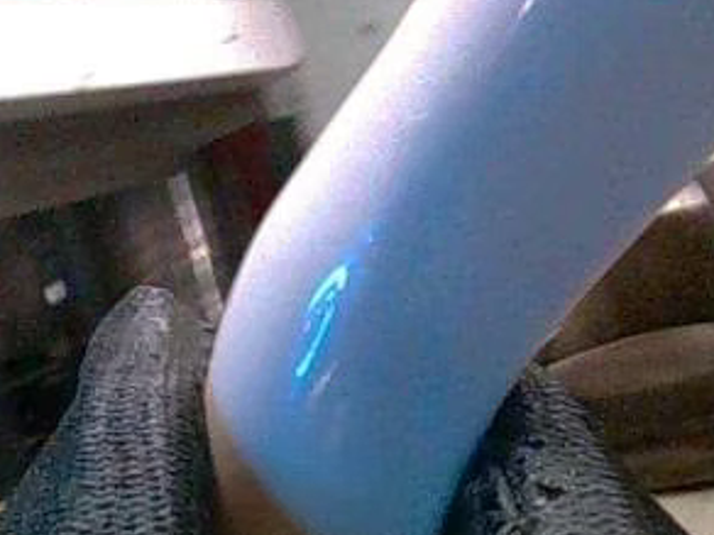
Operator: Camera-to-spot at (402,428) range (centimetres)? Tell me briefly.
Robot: Estimated at 6.9 centimeters.
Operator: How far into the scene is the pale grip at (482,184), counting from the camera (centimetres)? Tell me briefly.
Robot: 6.8 centimeters from the camera.
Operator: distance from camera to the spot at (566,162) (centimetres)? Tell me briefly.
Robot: 6.9 centimeters, roughly.
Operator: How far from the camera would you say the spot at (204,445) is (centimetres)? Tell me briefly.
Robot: Looks like 7.1 centimeters.
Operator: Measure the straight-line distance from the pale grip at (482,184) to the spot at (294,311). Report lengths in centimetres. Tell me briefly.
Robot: Straight line: 1.6 centimeters.
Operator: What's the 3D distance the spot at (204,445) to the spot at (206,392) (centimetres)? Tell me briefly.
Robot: Looks like 0.5 centimeters.
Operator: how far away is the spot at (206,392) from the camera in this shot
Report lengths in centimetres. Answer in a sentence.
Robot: The depth is 7.5 centimeters.
